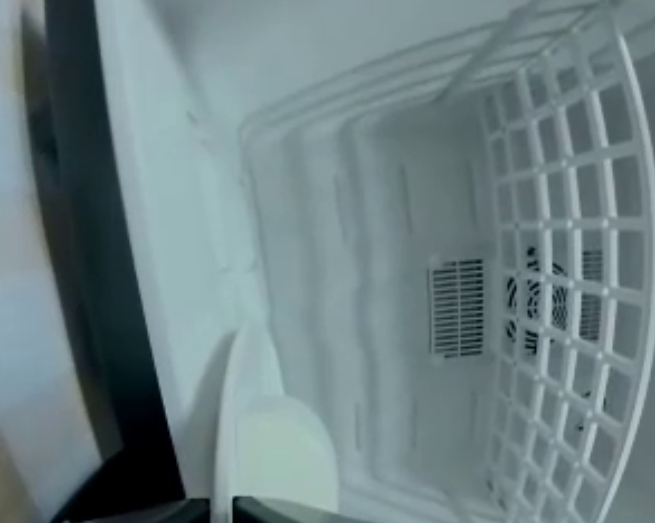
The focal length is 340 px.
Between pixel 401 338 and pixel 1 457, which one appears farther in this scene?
pixel 401 338

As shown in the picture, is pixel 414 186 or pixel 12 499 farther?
pixel 414 186

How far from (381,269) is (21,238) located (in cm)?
26.9

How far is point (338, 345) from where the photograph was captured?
310 mm

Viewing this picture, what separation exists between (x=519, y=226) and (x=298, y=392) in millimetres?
253

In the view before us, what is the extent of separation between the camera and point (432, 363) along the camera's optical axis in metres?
0.32

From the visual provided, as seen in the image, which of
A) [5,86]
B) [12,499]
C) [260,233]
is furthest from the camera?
[260,233]

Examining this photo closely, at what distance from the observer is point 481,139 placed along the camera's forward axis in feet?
1.02

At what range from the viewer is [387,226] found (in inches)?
12.14

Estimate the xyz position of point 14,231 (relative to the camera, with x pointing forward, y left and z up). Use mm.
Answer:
(87, 106, 17)

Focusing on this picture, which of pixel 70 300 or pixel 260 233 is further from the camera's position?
pixel 260 233

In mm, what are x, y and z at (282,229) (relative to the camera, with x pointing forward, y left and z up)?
(303, 39, 29)

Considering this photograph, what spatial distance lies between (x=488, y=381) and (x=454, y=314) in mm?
78

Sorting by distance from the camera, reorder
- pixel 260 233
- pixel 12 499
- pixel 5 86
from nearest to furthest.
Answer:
pixel 12 499 → pixel 5 86 → pixel 260 233

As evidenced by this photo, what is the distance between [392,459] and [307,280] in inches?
8.07

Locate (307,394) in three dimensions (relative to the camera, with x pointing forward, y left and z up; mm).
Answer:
(309, 15, -126)

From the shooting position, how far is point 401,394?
1.036 feet

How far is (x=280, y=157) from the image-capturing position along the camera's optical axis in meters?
0.30

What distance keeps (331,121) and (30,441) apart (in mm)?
306

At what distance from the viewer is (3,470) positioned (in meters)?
0.06

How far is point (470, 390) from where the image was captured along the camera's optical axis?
0.32m

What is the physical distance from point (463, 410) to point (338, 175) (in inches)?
9.95

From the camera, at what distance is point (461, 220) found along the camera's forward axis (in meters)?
0.31
